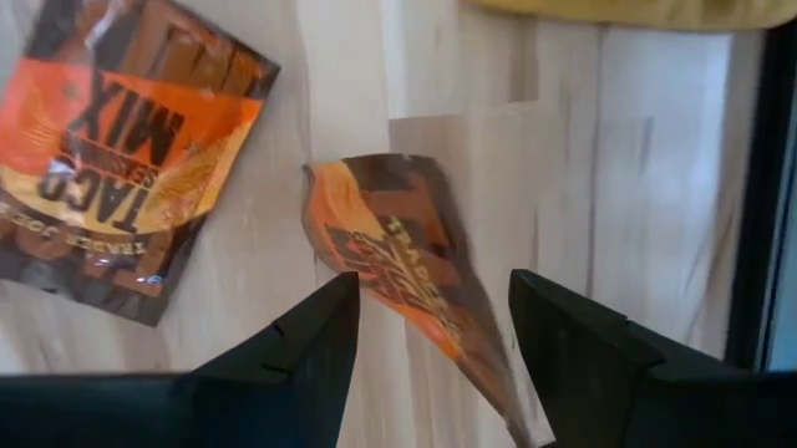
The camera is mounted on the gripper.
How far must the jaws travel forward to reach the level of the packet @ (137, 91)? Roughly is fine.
0.06 meters
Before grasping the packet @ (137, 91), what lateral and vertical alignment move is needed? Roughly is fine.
Left by 0.10 meters, up by 0.05 meters
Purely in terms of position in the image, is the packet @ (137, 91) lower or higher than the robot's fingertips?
Higher
